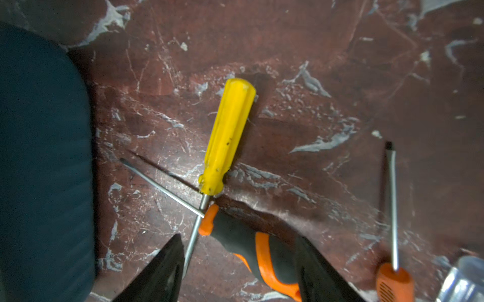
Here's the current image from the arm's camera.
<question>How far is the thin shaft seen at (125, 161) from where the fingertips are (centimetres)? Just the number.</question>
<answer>10.4</answer>
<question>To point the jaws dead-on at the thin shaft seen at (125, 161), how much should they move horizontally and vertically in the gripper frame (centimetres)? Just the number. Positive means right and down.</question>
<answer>-8.9, -2.0</answer>
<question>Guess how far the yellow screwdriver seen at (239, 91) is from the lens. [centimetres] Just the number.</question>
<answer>8.9</answer>
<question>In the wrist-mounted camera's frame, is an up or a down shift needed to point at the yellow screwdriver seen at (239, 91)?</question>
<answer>up</answer>
